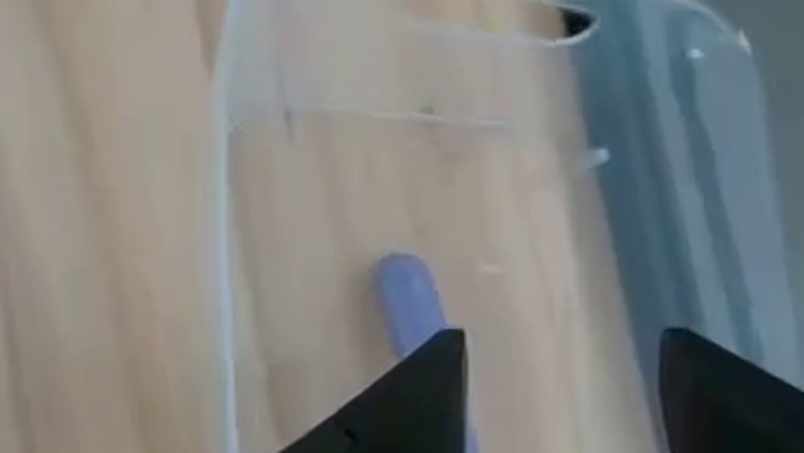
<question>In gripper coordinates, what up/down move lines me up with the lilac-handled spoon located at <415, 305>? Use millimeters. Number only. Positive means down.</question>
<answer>41</answer>
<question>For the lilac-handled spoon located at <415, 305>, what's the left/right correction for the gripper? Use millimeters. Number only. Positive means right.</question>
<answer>-39</answer>
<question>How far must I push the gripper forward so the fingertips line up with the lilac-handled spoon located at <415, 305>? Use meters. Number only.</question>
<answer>0.100</answer>
